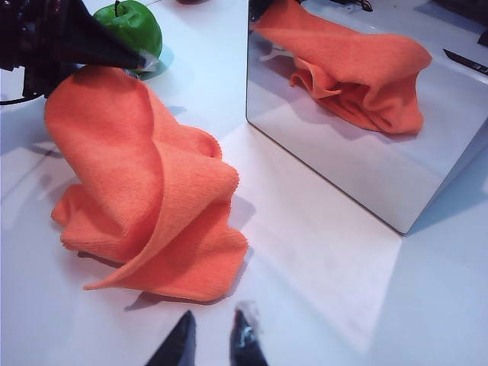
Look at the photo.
Q: If I want the fingers aimed exactly at the green apple at (x=133, y=24), how do I shift them without going forward? Tell me briefly.
A: Roughly 4.9 inches to the left and 1.2 inches up.
Q: Left of the end effector or right of it, where's the cloth at (x=144, y=190)? Tell me briefly.
A: Looks like left.
Q: How far should the end effector advance along its axis to be level with the green apple at (x=133, y=24)? Tell me briefly.
A: Approximately 13.7 inches.
